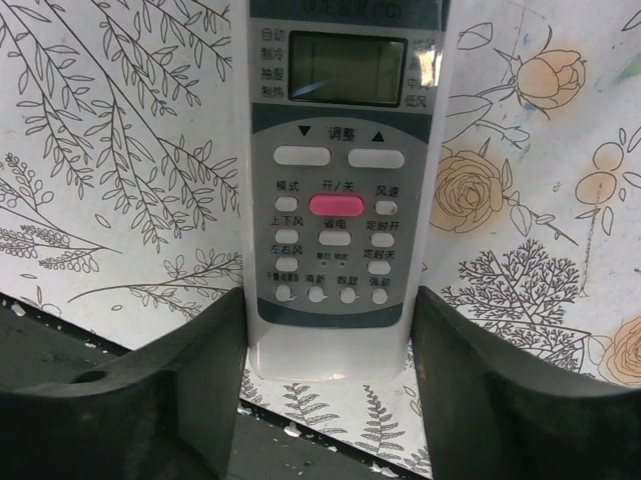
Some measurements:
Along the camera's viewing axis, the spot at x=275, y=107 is 0.10 m out.
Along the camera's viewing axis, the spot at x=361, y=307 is 0.13 m out.
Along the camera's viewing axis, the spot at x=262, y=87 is 0.10 m out.
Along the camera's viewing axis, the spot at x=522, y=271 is 0.15 m out.
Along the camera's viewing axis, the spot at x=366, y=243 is 0.12 m out.
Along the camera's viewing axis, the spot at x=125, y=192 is 0.13 m out.
